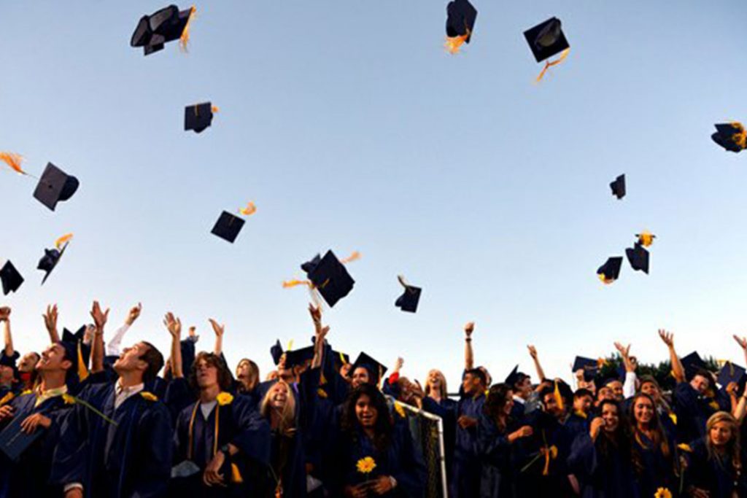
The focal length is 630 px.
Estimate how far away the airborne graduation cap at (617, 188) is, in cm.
1013.3
